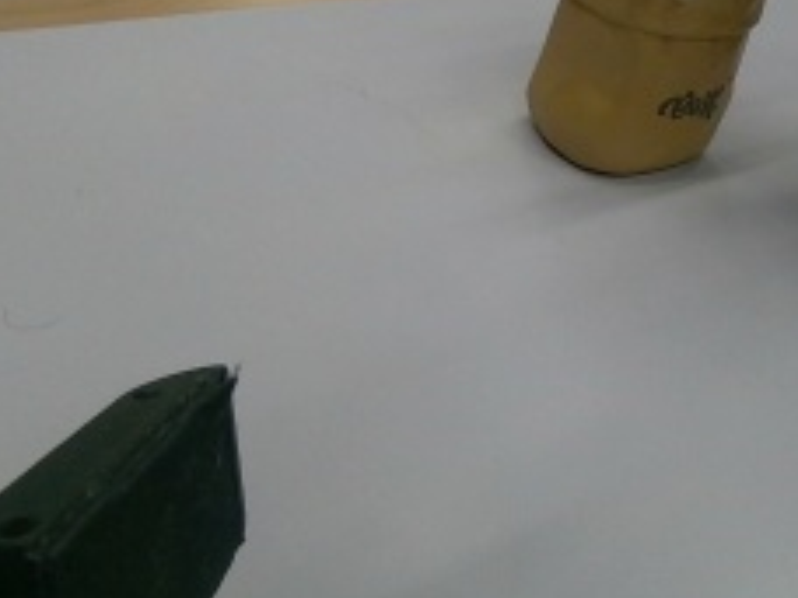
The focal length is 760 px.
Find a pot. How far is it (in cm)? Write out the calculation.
Location: (645, 57)
Edge pixels: (553, 20), (732, 82)
Size in the image = sqrt((732 - 553)^2 + (82 - 20)^2) = 189 px
Physical size: about 7.5 cm
Depth = focal length * physical size / size in the image = 760 * 7.5 / 189 = 30.2 cm
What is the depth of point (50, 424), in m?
0.192
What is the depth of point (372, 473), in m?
0.196
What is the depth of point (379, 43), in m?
0.374
